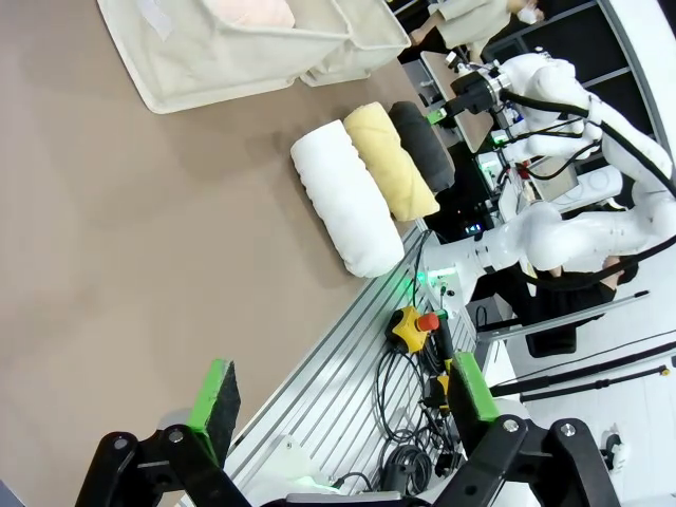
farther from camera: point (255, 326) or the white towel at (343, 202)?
the white towel at (343, 202)

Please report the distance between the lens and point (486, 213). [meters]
2.093 m

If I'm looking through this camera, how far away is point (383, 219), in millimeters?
496 mm

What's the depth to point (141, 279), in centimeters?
30.3 cm

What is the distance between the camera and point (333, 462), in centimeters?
58.8 cm

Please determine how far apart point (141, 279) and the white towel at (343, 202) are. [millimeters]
269 mm

